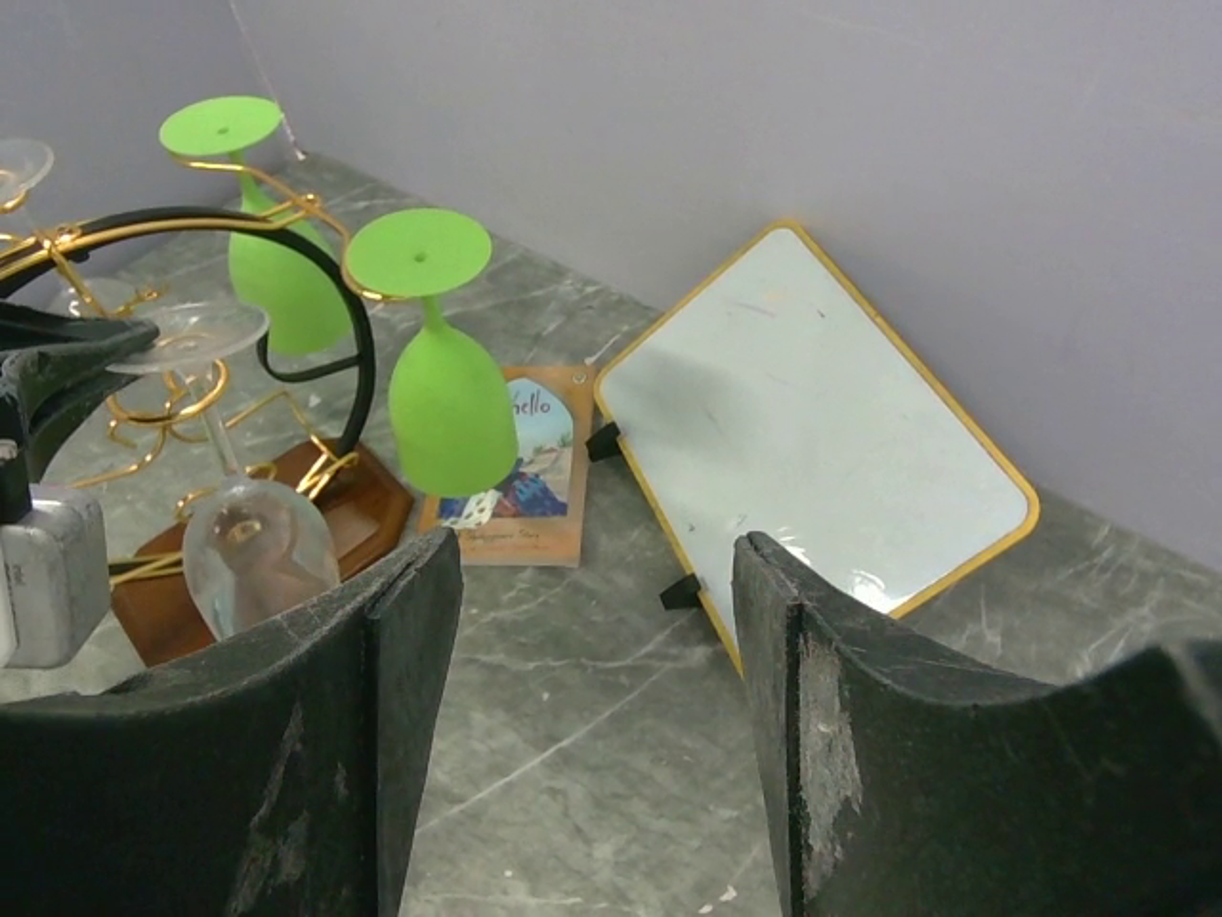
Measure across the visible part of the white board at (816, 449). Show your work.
Real size ≈ 20.7 cm
Endpoints: (684, 560), (918, 364)
Apparent size = √((918 − 684)² + (560 − 364)²) = 305 px
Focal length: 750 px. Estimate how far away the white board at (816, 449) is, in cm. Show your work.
Depth = focal length × real size ÷ apparent size = 750 × 20.7 ÷ 305 = 50.9 cm
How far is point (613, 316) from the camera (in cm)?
72.7
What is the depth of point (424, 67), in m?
0.70
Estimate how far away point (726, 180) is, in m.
0.59
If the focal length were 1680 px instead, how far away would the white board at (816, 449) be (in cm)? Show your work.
Depth = focal length × real size ÷ apparent size = 1680 × 20.7 ÷ 305 = 114.0 cm
